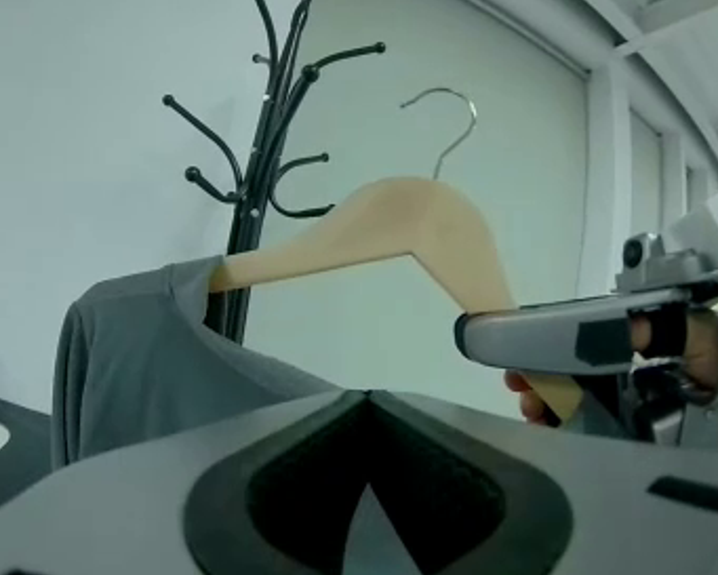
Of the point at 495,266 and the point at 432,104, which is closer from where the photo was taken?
the point at 495,266

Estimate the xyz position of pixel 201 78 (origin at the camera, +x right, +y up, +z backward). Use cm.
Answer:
(-42.7, 54.4, -68.6)

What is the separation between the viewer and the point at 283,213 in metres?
0.502

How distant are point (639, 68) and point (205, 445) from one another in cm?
263.5

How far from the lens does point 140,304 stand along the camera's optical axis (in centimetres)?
17.7

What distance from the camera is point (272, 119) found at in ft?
1.524

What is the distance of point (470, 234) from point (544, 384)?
8.5 cm

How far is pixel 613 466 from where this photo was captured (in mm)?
52

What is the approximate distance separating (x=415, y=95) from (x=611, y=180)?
114.4 cm

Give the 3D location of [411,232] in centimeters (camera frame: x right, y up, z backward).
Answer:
(2.9, 2.9, -16.8)

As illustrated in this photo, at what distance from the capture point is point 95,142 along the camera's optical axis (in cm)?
61.8

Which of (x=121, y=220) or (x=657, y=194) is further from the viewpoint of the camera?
(x=657, y=194)

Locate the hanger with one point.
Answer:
[382,239]

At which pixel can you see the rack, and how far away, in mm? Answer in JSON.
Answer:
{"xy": [262, 140], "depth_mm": 467}

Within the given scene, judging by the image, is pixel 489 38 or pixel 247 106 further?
pixel 489 38

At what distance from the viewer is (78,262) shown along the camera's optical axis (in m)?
0.646

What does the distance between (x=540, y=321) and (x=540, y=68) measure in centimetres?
178.8

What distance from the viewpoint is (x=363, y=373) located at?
1.095 m

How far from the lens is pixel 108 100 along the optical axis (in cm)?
60.9
